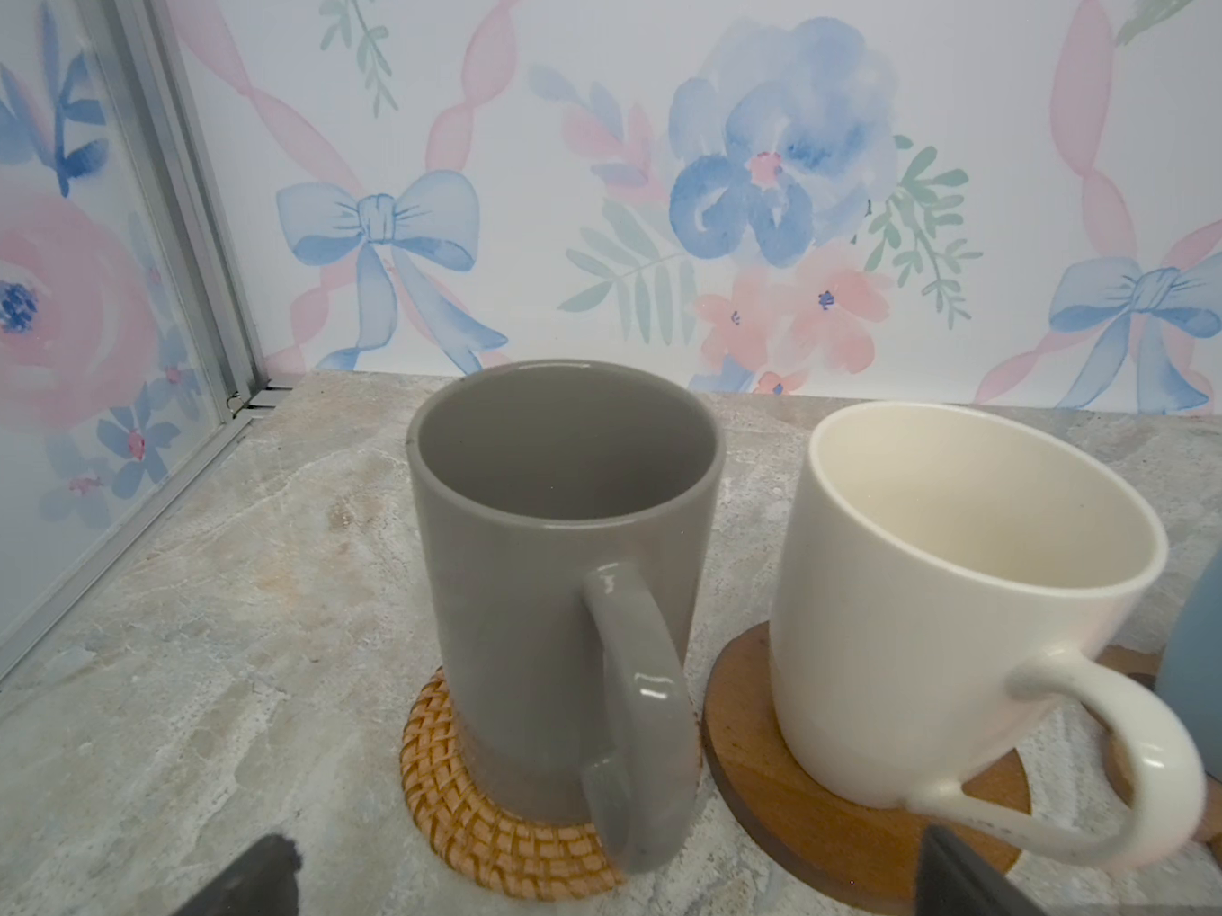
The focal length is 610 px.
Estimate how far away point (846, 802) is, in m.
0.193
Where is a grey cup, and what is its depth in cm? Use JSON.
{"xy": [564, 458], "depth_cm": 18.5}
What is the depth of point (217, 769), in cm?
20.3
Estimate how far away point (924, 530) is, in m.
0.192
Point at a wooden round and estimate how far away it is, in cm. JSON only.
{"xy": [845, 848], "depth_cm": 18.2}
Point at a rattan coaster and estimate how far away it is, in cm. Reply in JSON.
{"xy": [521, 858], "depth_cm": 18.1}
